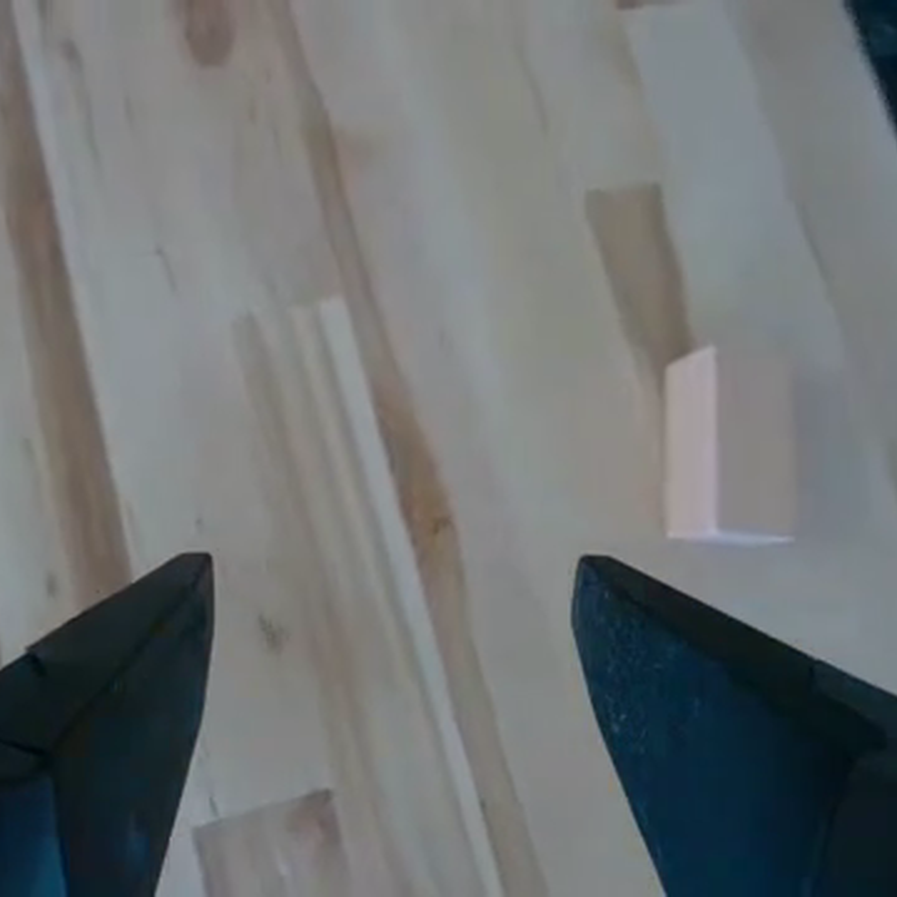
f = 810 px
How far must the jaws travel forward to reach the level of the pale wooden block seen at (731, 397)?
I'd say 144 mm.
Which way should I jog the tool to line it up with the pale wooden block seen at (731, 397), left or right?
That's right.
